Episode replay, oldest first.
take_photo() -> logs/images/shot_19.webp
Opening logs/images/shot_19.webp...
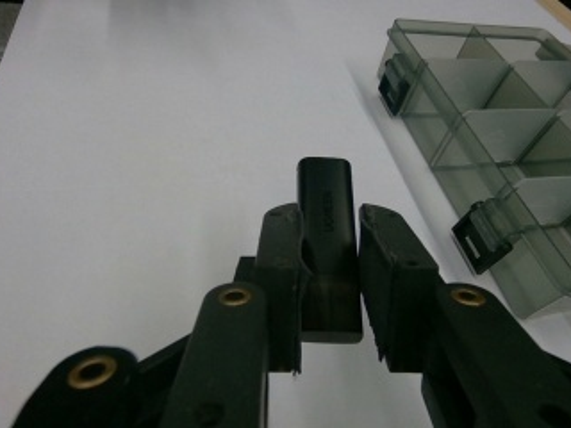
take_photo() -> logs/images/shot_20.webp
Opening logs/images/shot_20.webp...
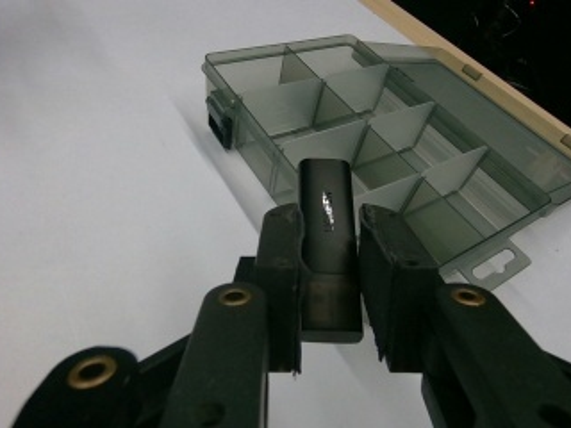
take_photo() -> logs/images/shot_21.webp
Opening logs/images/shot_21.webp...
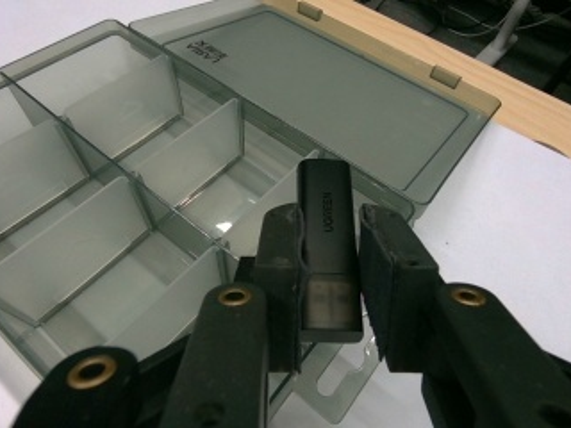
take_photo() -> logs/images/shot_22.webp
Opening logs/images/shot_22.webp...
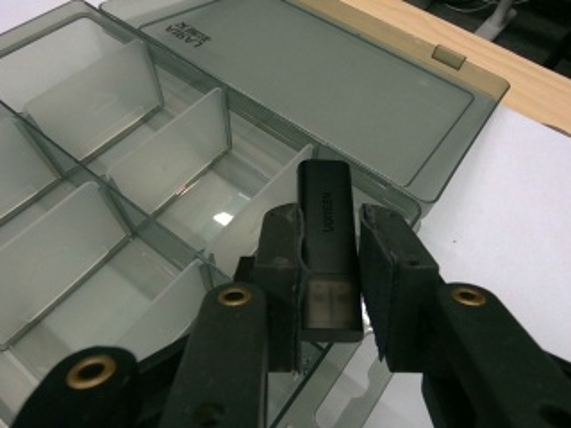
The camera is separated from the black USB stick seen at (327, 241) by 9.4cm.
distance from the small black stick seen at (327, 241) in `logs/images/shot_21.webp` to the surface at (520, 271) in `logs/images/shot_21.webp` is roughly 14.6cm
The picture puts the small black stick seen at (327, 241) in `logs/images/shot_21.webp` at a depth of 9.4cm.
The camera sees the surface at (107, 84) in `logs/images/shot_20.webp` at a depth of 28.6cm.
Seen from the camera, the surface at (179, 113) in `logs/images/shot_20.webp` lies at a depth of 27.8cm.
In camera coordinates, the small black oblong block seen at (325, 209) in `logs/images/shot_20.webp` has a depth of 9.8cm.
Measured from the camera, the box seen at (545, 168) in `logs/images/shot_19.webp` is 22.1cm away.
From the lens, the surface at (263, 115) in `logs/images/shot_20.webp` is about 25.3cm away.
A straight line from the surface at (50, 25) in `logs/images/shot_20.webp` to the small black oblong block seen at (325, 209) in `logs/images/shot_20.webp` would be 34.0cm long.
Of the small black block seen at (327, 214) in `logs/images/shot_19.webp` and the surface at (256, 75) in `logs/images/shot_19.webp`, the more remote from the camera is the surface at (256, 75) in `logs/images/shot_19.webp`.
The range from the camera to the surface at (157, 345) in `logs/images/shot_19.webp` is 14.8cm.
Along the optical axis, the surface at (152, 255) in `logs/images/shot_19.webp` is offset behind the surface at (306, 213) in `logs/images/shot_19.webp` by 7.2cm.
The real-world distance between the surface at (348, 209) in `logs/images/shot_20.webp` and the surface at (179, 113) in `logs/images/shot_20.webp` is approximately 21.3cm.
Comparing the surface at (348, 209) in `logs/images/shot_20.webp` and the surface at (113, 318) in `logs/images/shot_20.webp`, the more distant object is the surface at (113, 318) in `logs/images/shot_20.webp`.
